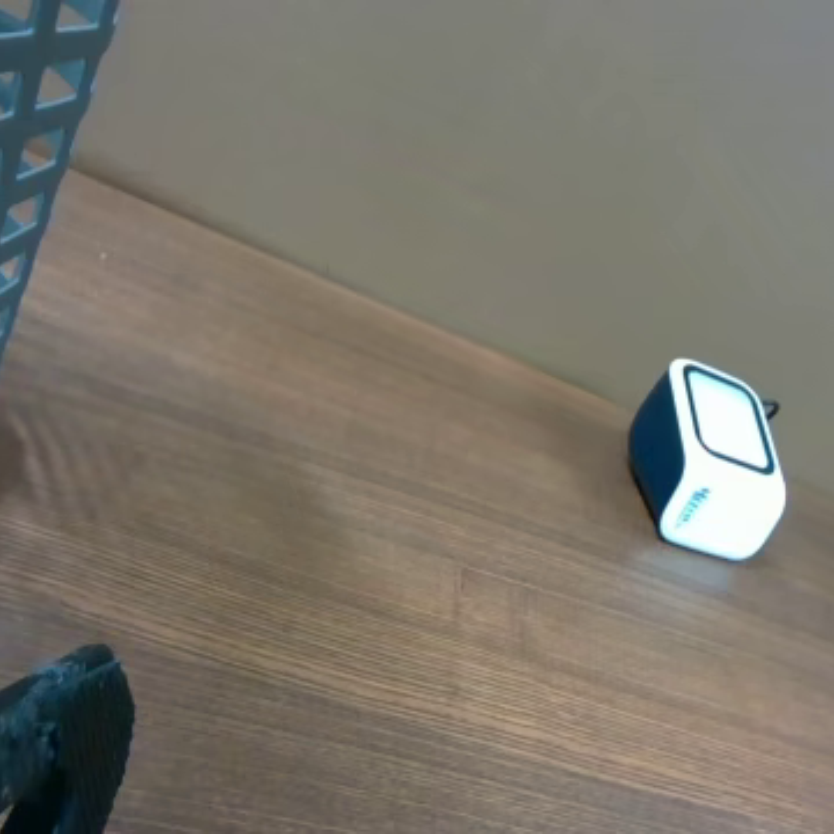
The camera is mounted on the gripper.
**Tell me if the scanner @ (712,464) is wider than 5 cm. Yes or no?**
Yes

